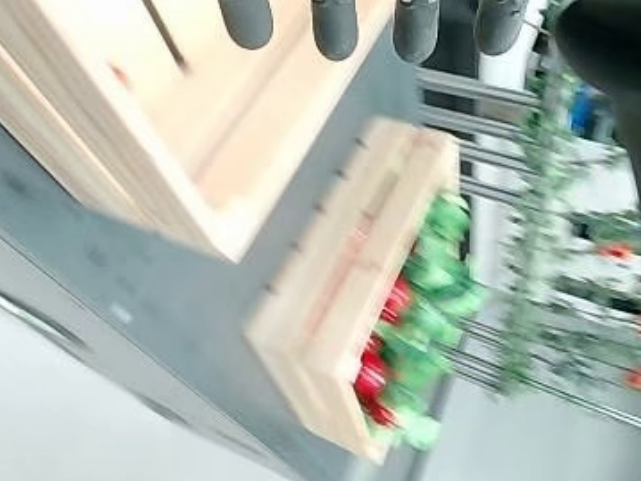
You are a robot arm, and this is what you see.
greater camera distance (the spot at column 211, row 24, the spot at column 336, row 208) ... spot at column 336, row 208
the spot at column 52, row 274 z distance from camera (millimeters) ... 400
the spot at column 109, row 77 z distance from camera (millimeters) ... 245
straight-line distance the spot at column 338, row 283 to the spot at column 211, row 24 (millimeters) ... 343
